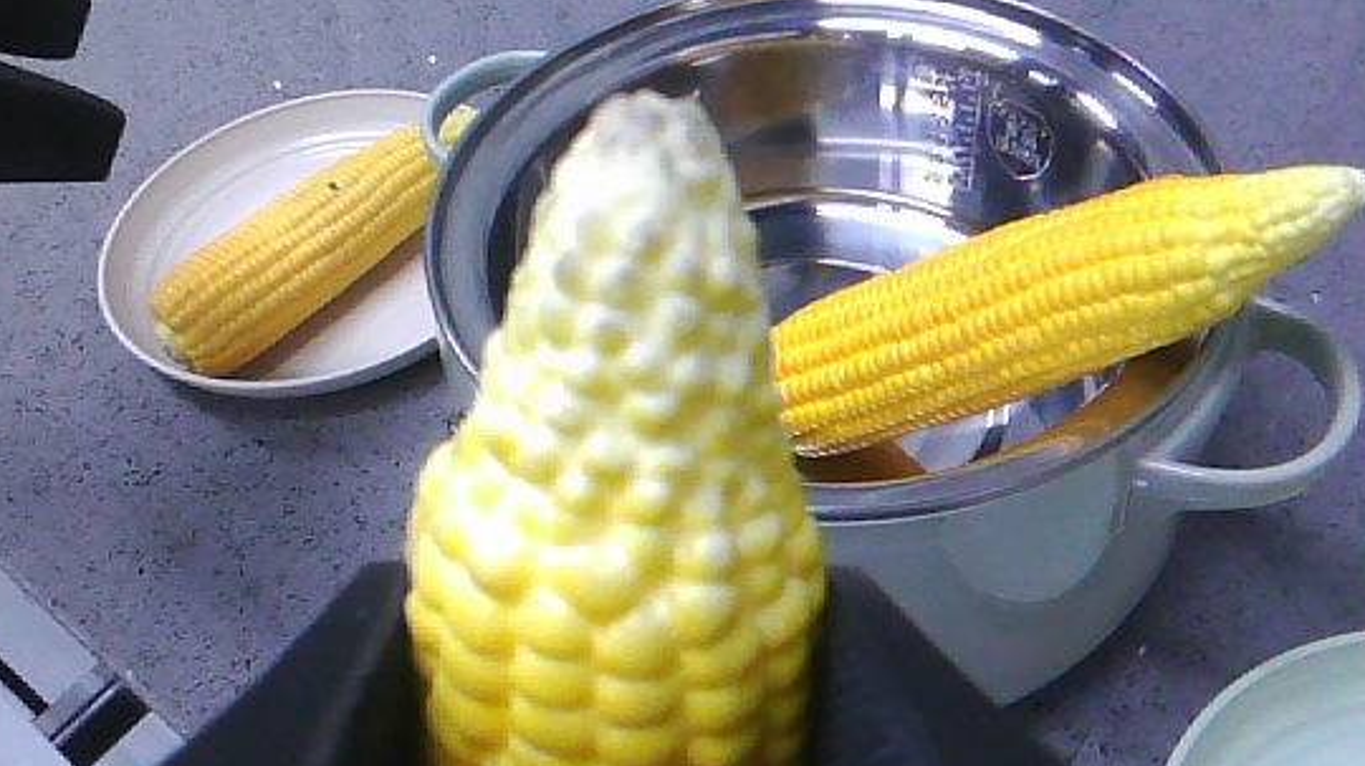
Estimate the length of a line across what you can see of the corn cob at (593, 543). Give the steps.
True size ≈ 3.5 cm
Edge pixels: (410, 540), (819, 547)
Apparent size = √((819 - 410)² + (547 - 540)²) = 409 px
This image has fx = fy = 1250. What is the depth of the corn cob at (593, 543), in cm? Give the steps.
Depth = focal length × true size / apparent size = 1250 × 3.5 / 409 = 10.7 cm
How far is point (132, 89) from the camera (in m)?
0.698
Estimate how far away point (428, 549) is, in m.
0.105
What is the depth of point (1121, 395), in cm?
32.3
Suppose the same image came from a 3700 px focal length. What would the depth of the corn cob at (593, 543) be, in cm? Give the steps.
Depth = focal length × true size / apparent size = 3700 × 3.5 / 409 = 31.7 cm
